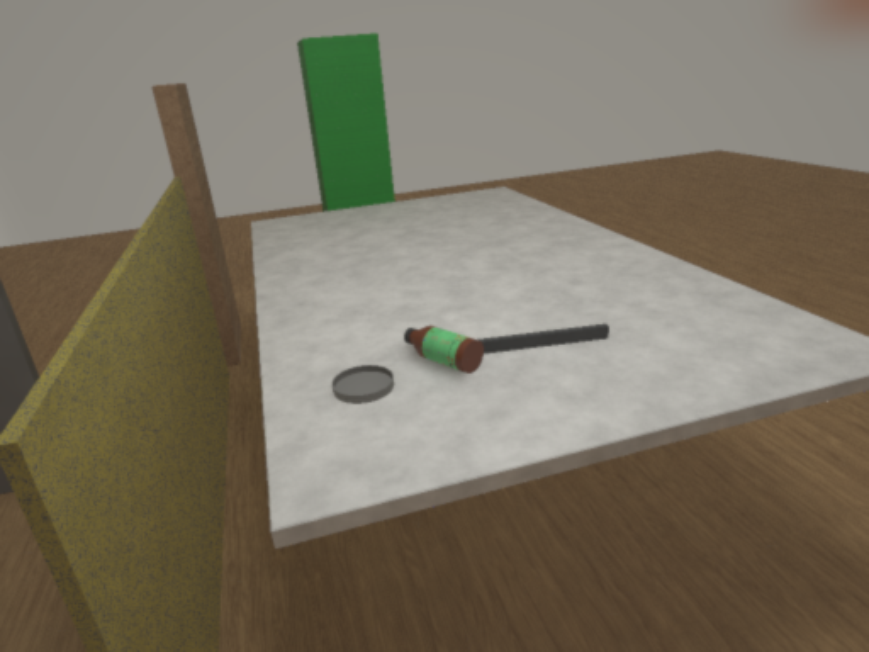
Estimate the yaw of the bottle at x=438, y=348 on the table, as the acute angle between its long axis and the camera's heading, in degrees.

45

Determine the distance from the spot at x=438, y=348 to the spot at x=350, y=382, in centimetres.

16

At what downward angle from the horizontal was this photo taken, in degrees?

24

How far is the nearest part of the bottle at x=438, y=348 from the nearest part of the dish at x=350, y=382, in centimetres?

7

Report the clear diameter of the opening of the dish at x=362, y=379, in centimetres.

10

